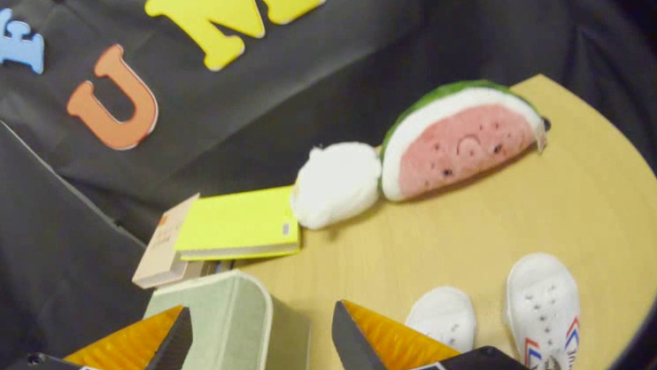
Question: I'd like to know the distance between the spot at (65, 40) and the green storage box at (224, 360).
Answer: 90.0 centimeters

Question: Please report the distance between the lens and the green storage box at (224, 360).
Answer: 20.0 centimeters

Question: quick check: the spot at (403, 210) or the spot at (127, 142) closer to cam?
Answer: the spot at (403, 210)

Question: Please tell me the depth of the spot at (60, 72) as seen from the camera.
Answer: 45.9 centimeters

